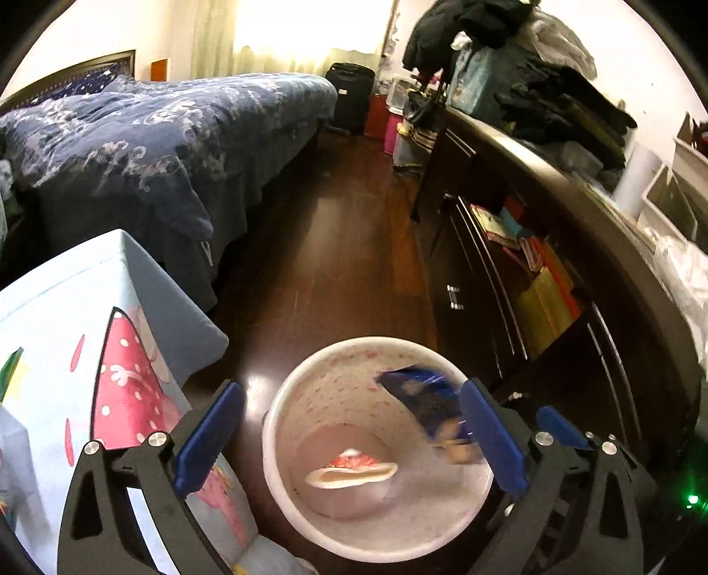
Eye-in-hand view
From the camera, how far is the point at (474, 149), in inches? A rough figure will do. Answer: about 26 inches
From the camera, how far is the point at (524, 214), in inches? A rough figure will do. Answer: about 24 inches
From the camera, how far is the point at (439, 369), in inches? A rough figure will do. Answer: about 11 inches
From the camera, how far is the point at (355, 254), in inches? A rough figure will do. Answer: about 41 inches
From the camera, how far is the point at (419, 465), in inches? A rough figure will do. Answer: about 13 inches
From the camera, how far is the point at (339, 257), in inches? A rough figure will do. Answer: about 40 inches
